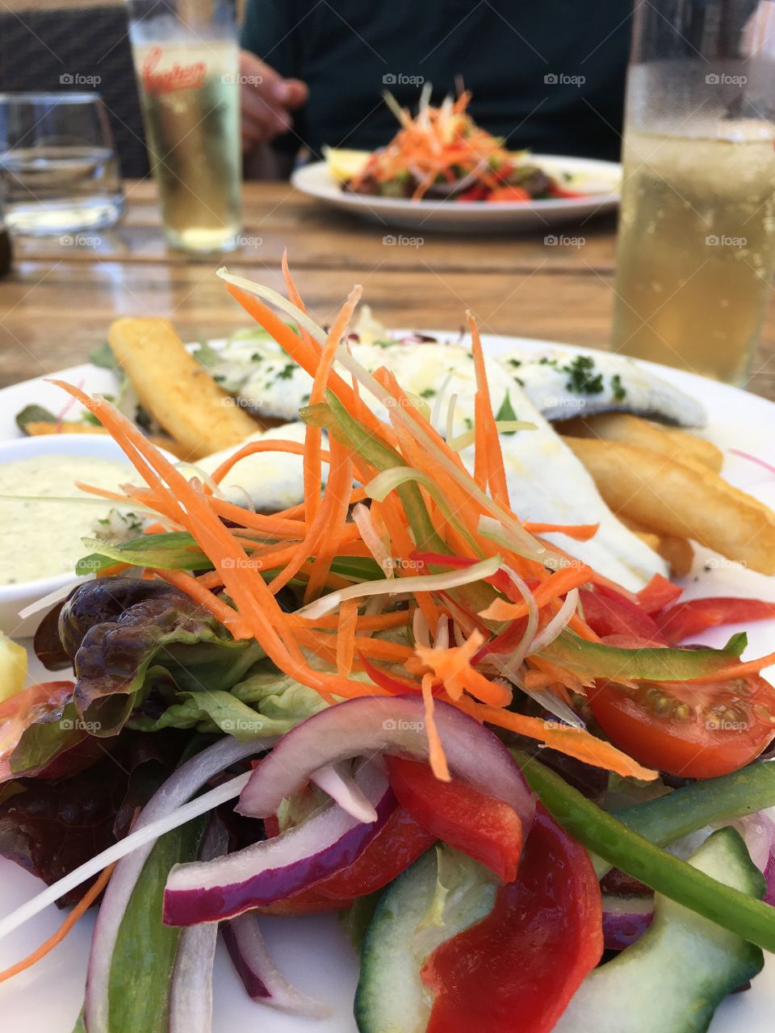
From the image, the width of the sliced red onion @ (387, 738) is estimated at 0.01 metres.
